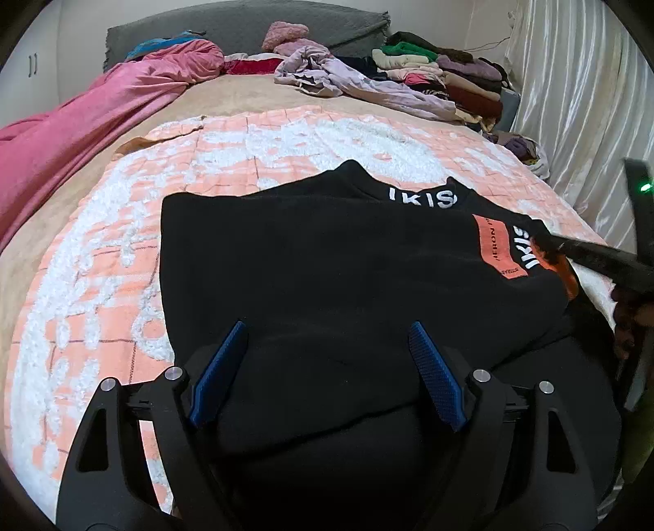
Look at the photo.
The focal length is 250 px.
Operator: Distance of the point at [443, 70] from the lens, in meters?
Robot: Around 1.184 meters
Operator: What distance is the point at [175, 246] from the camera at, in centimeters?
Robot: Around 12.9 centimeters
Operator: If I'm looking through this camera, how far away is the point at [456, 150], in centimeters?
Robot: Around 42.8 centimeters
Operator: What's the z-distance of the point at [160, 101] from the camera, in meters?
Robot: Around 0.512 meters
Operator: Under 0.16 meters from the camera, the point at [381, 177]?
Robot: No
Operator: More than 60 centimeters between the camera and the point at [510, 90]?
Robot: Yes
